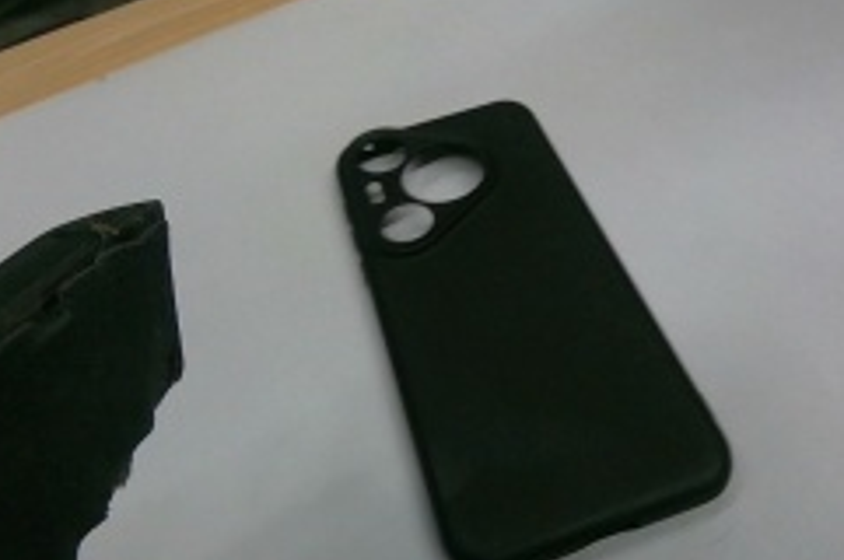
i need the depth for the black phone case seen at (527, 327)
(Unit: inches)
8.7

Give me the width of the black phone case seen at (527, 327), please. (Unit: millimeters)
74

